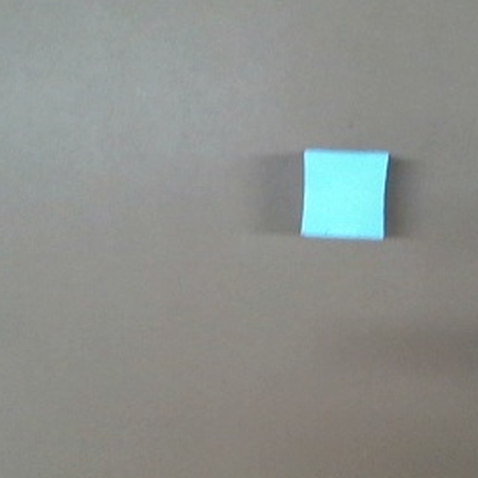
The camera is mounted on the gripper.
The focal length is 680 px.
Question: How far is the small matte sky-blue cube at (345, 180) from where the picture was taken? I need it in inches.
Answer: 19.1

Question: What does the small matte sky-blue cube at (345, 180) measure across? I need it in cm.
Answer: 5.6

